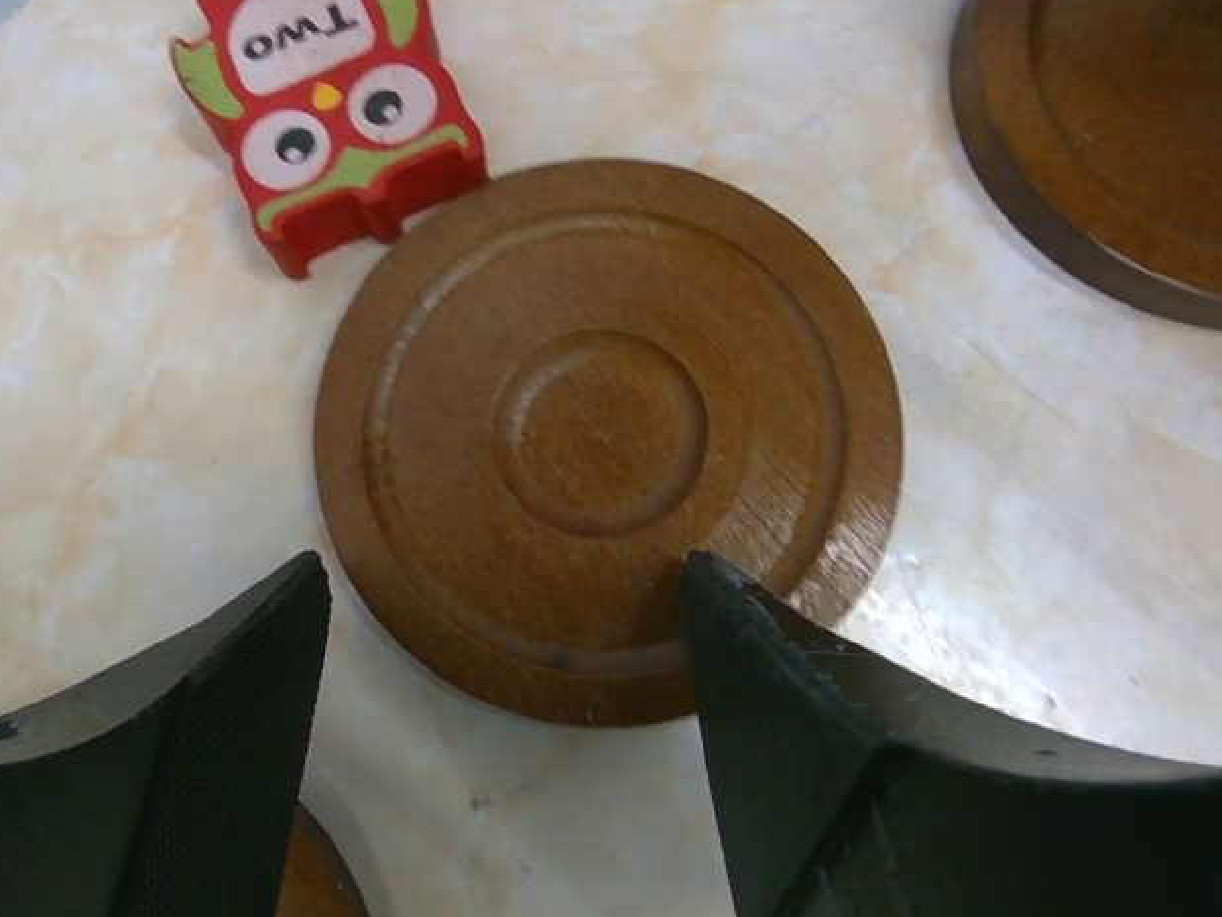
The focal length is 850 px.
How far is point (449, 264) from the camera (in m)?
0.168
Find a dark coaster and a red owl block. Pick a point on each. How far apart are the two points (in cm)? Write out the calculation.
Dark coaster: at (609, 406), depth ≈ 16.3 cm
Red owl block: at (319, 85), depth ≈ 17.1 cm
Difference in the image plane ≈ 8.7 cm
Depth difference = 17.1 - 16.3 = 0.8 cm
Straight-line distance = √(difference in the image plane² + depth difference²) = √(8.7² + 0.8²) = 8.7 cm
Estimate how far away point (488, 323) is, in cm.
16.6
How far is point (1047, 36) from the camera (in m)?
0.170
